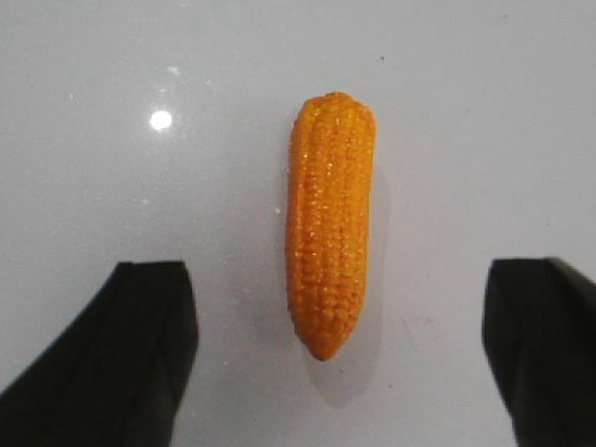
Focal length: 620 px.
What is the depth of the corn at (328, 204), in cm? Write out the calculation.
True size ≈ 13.4 cm
Edges: (319, 359), (335, 94)
Apparent size = sqrt((335 - 319)^2 + (359 - 94)^2) = 265 px
Depth = focal length * true size / apparent size = 620 * 13.4 / 265 = 31.4 cm
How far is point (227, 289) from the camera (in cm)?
31.8
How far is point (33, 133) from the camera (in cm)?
35.5
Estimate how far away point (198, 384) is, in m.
0.30
